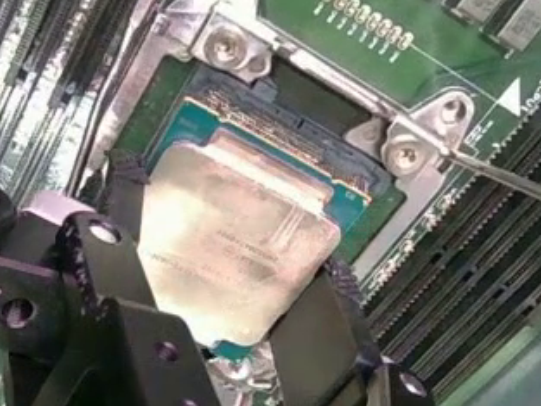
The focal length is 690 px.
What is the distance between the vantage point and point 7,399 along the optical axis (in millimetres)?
98

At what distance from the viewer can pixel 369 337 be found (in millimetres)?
133

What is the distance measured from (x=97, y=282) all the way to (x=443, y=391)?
0.132 meters

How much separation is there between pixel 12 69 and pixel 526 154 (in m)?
0.116

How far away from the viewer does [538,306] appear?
18.6 cm

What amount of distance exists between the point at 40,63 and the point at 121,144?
2.5 cm

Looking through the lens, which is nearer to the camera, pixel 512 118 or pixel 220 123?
pixel 220 123

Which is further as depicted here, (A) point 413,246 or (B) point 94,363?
(A) point 413,246

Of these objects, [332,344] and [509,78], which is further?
[509,78]

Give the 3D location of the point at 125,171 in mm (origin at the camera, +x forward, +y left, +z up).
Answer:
(134, 29, 6)

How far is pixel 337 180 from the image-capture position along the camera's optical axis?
0.493 ft

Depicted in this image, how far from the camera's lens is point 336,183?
0.148m

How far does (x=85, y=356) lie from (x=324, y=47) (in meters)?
0.090

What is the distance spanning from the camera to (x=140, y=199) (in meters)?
0.130

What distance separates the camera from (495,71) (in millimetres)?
158

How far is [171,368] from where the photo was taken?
8.0 centimetres

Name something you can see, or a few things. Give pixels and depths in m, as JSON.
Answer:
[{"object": "cpu", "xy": [235, 218], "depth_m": 0.142}]

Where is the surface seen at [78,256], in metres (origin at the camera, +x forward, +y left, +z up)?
(0.101, 0.029, -0.008)
